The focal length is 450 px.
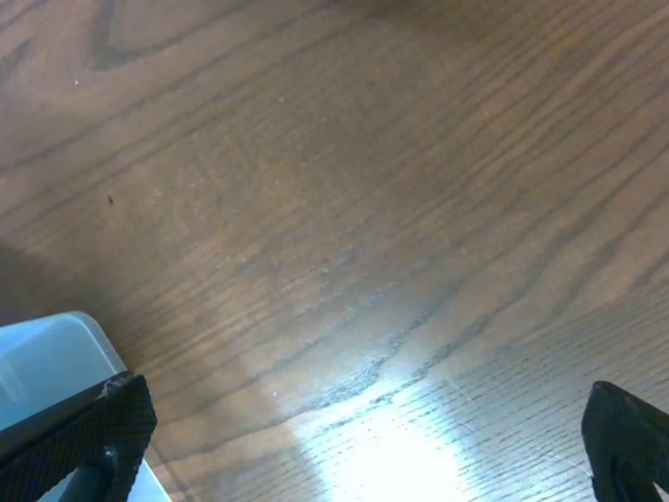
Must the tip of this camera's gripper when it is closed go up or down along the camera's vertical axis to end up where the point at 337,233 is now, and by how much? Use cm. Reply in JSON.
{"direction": "up", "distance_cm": 4.4}

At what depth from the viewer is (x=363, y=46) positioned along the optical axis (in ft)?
0.787

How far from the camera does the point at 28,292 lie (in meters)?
0.296

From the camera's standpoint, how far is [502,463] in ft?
0.839

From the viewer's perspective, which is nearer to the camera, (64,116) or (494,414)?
(494,414)

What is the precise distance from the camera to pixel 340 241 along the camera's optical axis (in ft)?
0.839

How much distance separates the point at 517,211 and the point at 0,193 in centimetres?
31.0

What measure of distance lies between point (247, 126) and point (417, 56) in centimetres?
10.0

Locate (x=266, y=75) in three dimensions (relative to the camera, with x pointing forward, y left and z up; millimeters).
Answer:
(251, 37, 96)

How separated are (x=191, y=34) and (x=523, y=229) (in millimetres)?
212

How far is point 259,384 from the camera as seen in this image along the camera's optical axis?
0.276 metres

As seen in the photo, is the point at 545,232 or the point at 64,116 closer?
the point at 545,232

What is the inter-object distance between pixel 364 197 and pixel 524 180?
0.086 meters

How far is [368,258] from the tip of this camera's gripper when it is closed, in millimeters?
163

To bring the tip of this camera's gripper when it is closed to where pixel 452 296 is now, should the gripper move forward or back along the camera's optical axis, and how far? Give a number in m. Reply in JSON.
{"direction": "forward", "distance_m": 0.154}

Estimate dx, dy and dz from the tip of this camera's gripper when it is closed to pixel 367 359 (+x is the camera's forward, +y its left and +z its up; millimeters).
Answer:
(167, -14, -28)

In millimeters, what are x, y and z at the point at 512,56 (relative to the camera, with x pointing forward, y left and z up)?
(227, -92, 101)

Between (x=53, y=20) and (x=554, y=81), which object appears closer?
(x=554, y=81)

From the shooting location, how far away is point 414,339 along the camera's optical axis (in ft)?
0.837

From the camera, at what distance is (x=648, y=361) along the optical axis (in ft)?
0.768

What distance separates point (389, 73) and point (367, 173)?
0.178ft

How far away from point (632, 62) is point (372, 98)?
132 millimetres

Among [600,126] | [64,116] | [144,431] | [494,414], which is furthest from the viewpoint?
[64,116]

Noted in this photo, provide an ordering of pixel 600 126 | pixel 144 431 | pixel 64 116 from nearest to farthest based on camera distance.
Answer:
pixel 144 431, pixel 600 126, pixel 64 116

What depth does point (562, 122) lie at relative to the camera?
22.7 centimetres

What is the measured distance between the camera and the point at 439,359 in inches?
10.01

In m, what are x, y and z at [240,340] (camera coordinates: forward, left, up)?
(0.275, 0.056, -0.054)
